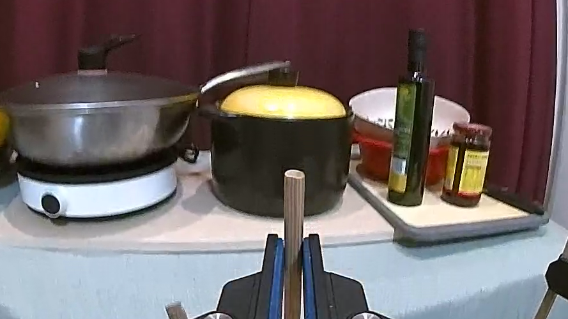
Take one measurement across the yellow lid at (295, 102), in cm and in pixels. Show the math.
True size ≈ 17.5 cm
Endpoints: (224, 99), (342, 104)
Apparent size = √((342 - 224)² + (104 - 99)²) = 118 px
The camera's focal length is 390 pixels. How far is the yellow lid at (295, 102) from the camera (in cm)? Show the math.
Distance = focal length × true size / apparent size = 390 × 17.5 / 118 = 57.8 cm
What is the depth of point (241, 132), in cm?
53.9
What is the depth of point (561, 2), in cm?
90.2
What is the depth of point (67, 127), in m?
0.414
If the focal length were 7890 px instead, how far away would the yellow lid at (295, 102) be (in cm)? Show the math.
Distance = focal length × true size / apparent size = 7890 × 17.5 / 118 = 1170.1 cm
